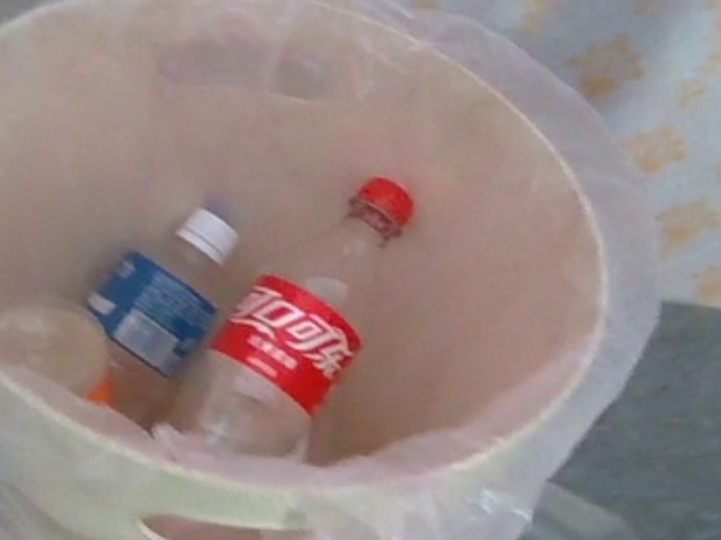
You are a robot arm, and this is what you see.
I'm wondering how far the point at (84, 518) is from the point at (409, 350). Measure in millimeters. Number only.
237
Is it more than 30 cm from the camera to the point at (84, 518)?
no
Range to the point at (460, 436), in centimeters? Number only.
25.0
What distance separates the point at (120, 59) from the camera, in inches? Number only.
14.9
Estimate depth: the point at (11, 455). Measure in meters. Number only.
0.225
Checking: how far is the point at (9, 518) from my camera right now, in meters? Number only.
0.259
